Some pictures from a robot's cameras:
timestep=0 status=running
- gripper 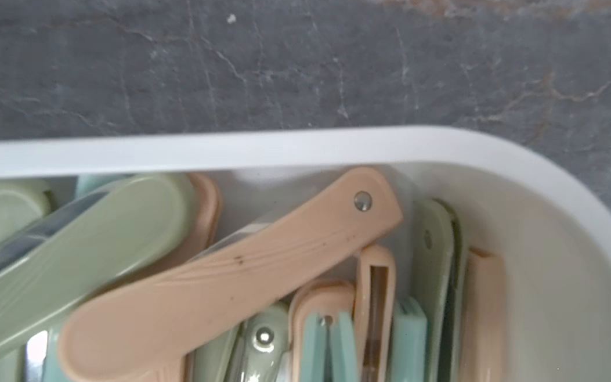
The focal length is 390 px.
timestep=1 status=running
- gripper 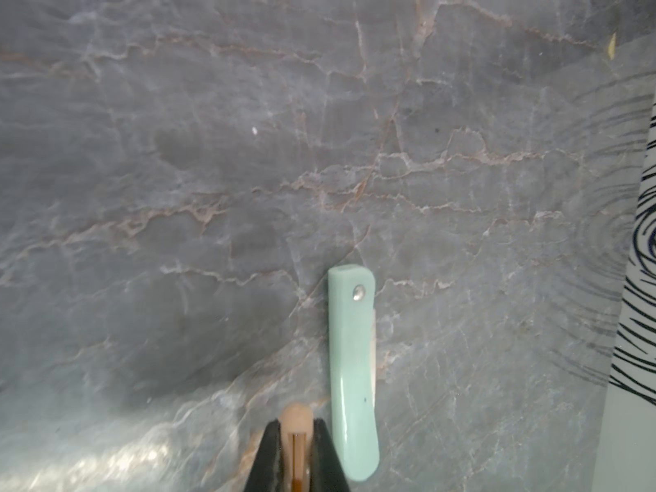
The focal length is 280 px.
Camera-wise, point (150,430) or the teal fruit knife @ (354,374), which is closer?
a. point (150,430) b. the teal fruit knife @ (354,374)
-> a.
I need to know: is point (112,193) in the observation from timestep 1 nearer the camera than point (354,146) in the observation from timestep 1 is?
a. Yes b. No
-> a.
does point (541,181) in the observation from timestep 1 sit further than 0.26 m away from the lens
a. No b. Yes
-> a.
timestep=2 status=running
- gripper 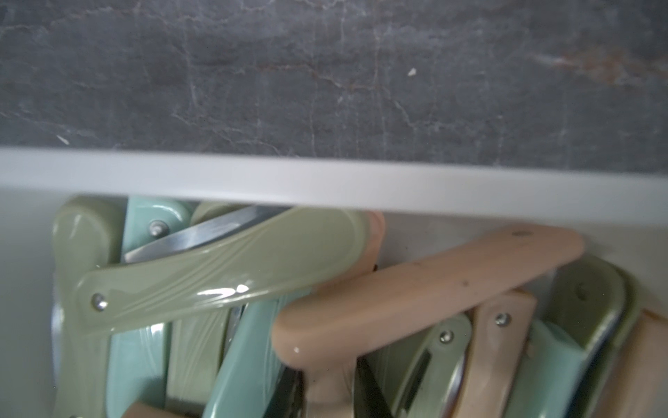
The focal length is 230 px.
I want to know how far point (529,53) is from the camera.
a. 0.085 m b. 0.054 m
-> a.
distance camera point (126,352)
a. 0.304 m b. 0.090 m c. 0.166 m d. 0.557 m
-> b.
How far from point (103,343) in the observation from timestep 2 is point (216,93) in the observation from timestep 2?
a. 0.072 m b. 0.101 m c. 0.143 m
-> b.
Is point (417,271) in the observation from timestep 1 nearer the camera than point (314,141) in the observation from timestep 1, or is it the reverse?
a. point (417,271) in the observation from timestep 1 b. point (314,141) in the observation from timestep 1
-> b.
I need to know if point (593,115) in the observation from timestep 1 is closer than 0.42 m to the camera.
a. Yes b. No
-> a.
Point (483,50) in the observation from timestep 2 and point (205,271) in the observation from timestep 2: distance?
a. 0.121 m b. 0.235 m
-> a.
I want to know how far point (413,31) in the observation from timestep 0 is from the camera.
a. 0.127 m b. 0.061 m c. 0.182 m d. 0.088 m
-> a.
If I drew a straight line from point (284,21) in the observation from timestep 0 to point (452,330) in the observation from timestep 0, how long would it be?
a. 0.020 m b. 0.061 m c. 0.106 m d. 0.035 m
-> c.
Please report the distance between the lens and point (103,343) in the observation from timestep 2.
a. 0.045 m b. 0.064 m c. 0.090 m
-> c.
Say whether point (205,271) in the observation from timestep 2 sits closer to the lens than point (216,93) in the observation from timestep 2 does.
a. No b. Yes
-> b.
